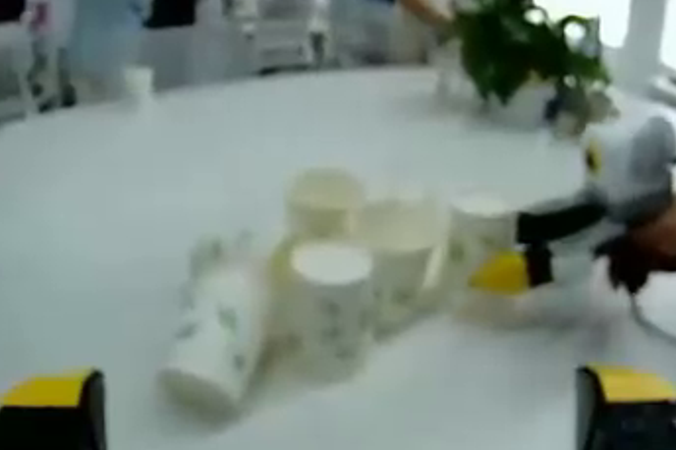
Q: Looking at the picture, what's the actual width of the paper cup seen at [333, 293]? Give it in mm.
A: Approx. 54 millimetres.
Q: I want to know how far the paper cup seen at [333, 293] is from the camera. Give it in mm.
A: Approx. 246 millimetres.
